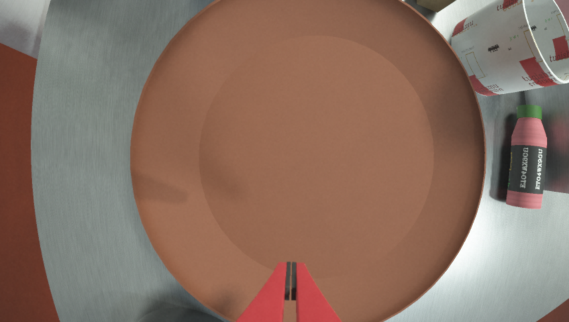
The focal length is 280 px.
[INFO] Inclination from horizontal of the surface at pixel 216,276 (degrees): 28
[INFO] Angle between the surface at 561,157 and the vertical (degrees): 0
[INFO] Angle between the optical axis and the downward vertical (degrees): 8
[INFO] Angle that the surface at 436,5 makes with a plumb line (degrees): 0
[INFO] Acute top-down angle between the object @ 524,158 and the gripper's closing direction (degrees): 86
